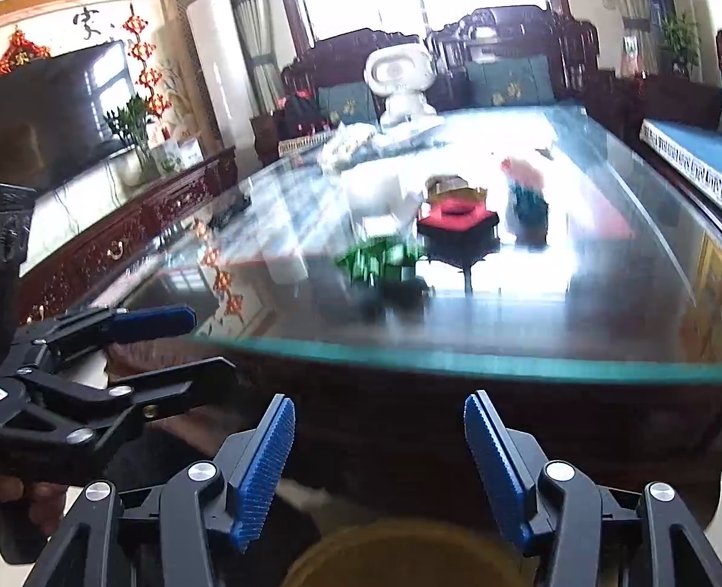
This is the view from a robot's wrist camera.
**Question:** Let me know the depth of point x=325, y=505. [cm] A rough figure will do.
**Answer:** It's 42 centimetres away.

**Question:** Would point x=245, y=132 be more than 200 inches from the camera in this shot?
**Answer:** No

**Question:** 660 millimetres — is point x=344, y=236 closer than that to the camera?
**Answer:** Yes

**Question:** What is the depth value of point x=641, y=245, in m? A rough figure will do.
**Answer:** Point x=641, y=245 sits about 0.30 metres away.

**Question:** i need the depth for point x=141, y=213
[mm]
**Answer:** I'd say 1616 millimetres.

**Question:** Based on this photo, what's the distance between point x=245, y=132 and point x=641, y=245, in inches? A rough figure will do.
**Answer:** That's roughly 109 inches.

